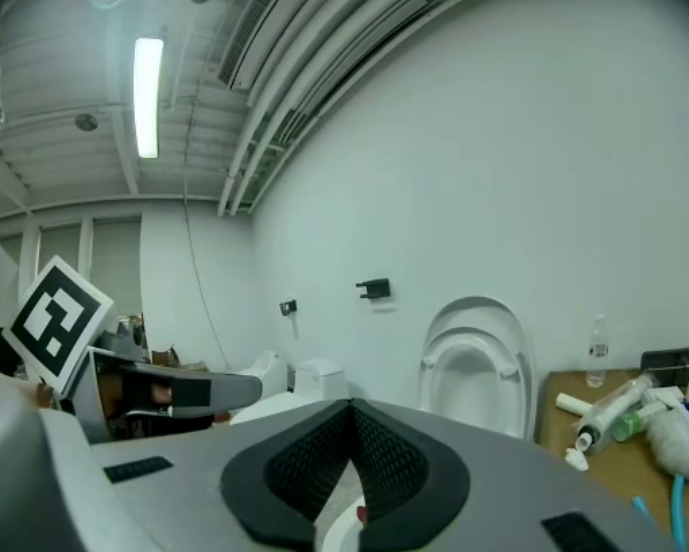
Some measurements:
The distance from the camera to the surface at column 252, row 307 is 8.7 feet.
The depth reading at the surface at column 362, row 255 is 4.0 feet.
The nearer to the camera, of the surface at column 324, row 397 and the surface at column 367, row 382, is the surface at column 324, row 397.
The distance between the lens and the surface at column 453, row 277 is 2.7 feet.
